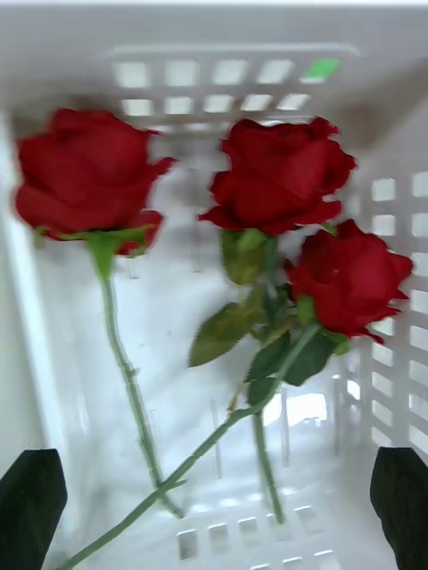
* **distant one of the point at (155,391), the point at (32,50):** point at (155,391)
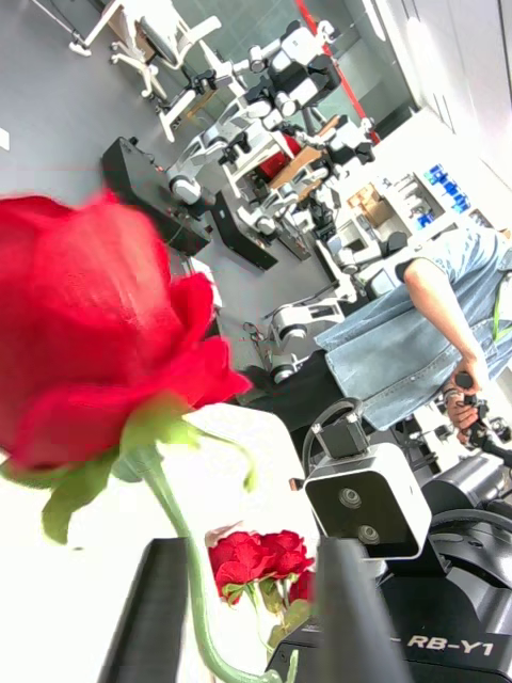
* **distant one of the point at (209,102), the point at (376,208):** point at (376,208)
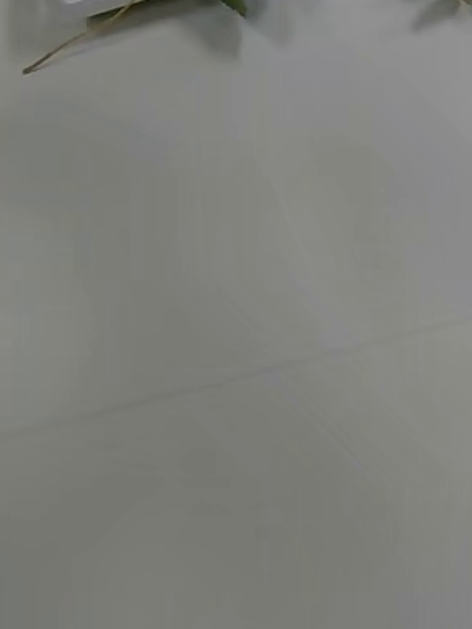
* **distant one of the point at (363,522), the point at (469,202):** point at (469,202)
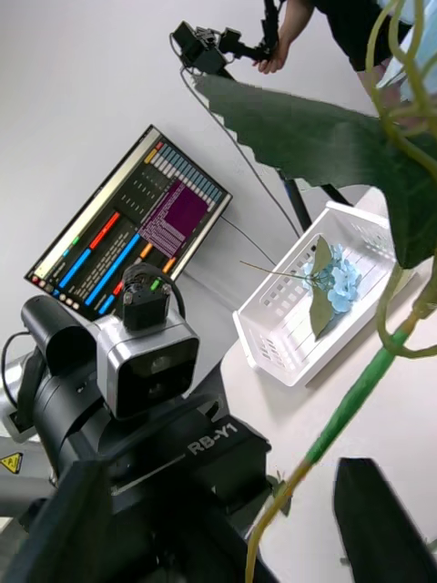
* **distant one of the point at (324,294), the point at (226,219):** point at (226,219)
